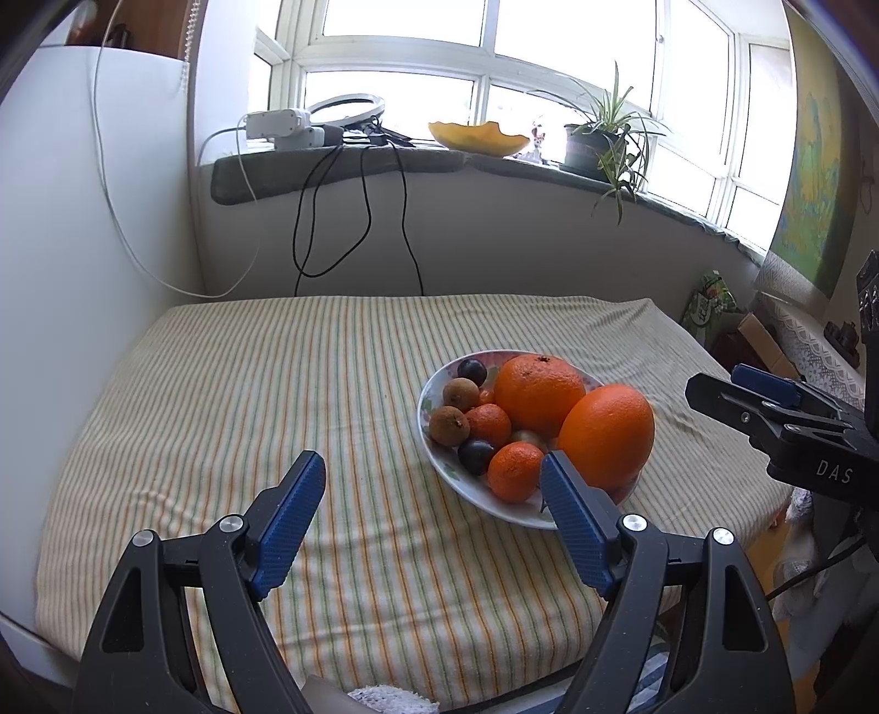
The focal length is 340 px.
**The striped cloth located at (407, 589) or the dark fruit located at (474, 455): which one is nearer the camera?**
the striped cloth

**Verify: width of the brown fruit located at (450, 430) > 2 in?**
no

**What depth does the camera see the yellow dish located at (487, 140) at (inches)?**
17.8 in

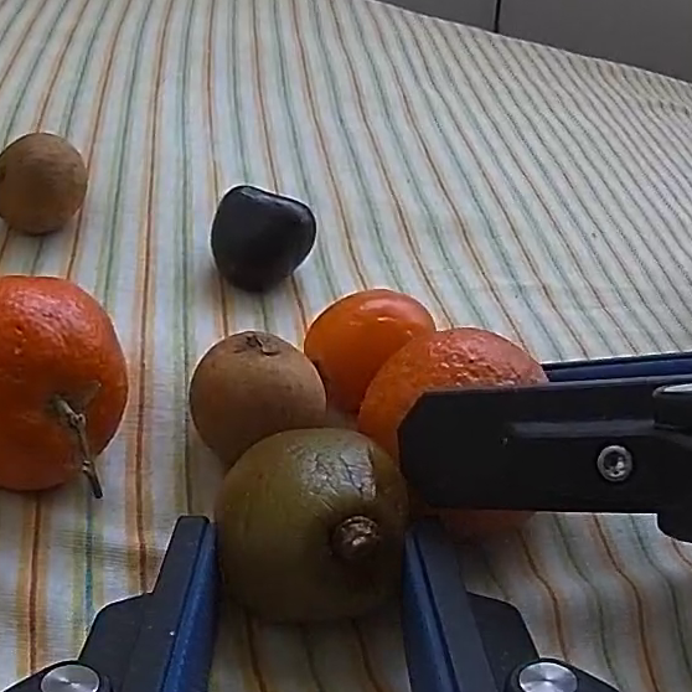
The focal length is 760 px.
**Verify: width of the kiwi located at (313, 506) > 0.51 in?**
yes

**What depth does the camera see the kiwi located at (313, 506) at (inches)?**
4.4 in

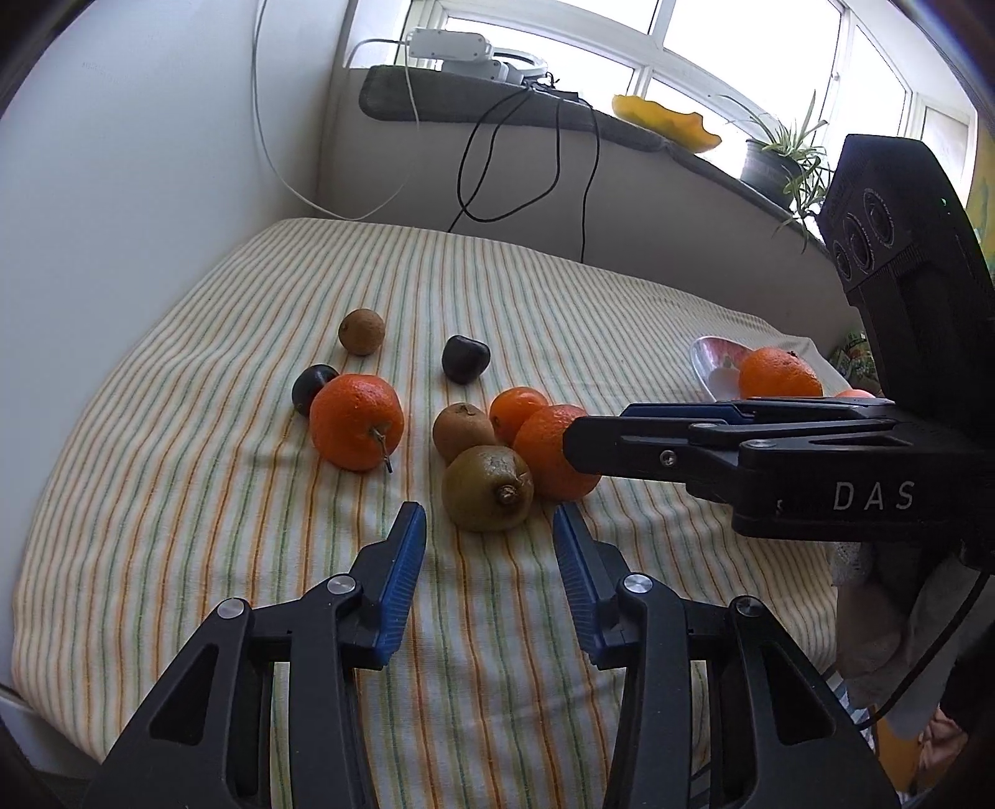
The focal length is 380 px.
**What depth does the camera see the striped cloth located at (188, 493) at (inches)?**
4.5 in

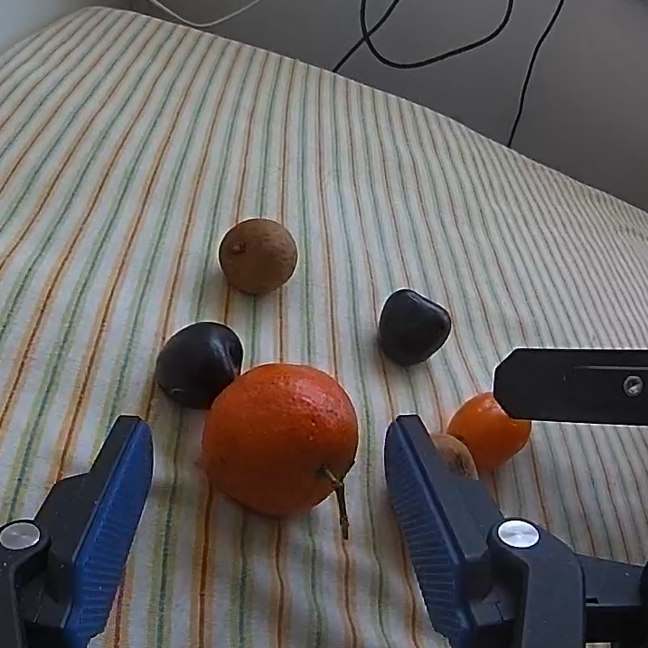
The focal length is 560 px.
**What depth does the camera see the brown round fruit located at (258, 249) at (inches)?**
7.0 in

